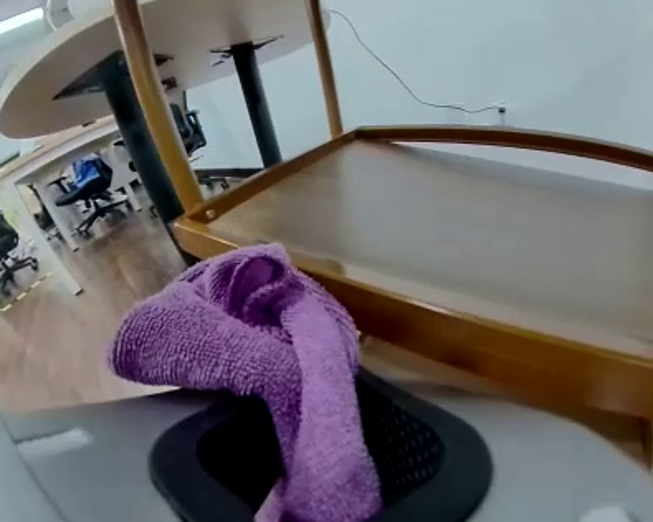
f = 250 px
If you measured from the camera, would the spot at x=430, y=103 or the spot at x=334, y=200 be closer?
spot at x=334, y=200
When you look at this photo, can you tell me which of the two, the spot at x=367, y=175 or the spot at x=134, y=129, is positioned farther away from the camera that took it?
spot at x=134, y=129
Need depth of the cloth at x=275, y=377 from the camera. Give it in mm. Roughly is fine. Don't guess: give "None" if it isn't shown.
74
